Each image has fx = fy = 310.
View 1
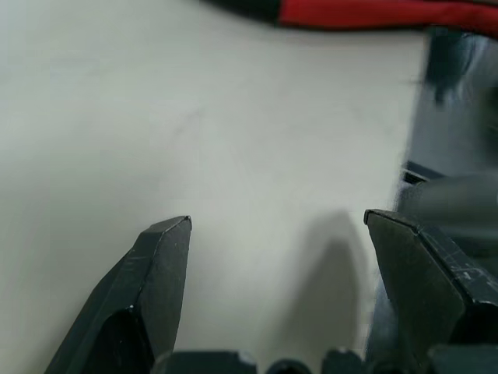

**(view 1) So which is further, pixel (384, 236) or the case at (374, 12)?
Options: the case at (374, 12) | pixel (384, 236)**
the case at (374, 12)

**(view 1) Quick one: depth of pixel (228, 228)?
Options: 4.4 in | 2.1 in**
4.4 in

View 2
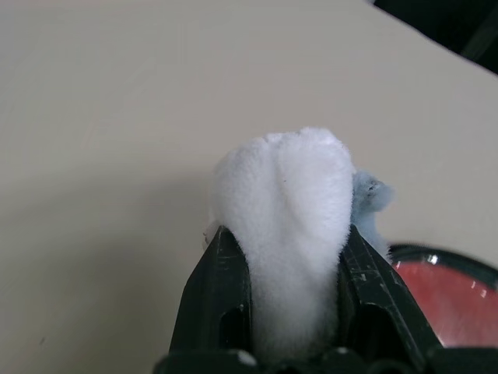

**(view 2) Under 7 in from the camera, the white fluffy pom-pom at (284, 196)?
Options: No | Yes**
Yes

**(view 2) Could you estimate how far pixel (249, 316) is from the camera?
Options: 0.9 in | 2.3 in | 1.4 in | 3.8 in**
2.3 in

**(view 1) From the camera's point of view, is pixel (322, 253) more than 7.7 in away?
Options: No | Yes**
No

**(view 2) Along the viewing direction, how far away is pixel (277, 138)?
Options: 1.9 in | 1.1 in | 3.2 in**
3.2 in

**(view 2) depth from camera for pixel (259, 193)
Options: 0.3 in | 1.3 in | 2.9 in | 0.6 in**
2.9 in

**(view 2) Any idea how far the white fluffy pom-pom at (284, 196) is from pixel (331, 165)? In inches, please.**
0.6 in

